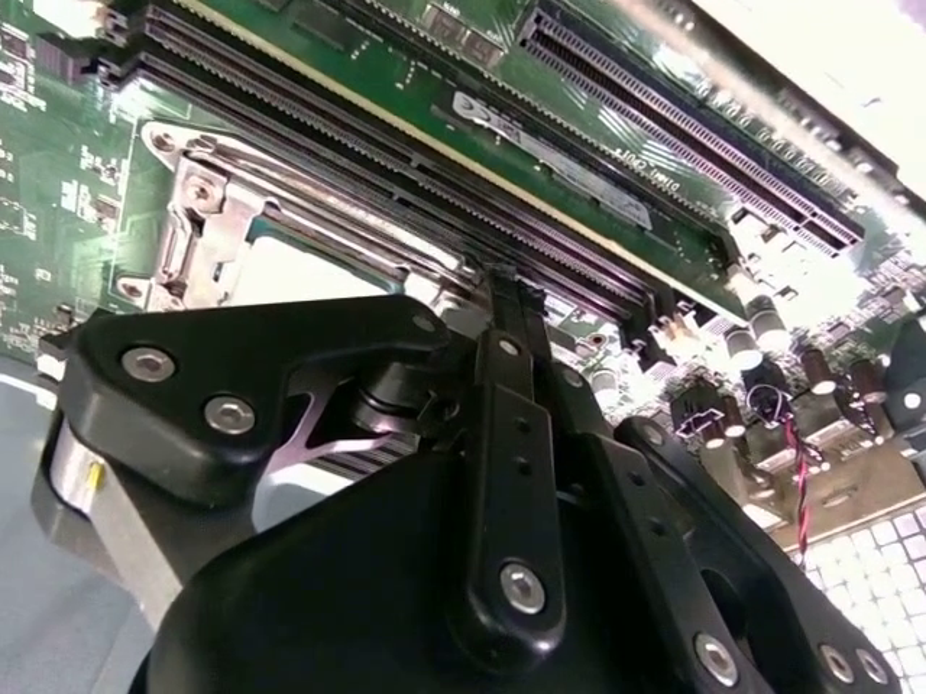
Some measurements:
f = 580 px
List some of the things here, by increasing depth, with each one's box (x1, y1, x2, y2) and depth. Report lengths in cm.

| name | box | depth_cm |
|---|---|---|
| green RAM module | [175, 0, 742, 321] | 9.9 |
| green motherboard | [0, 0, 926, 361] | 11.5 |

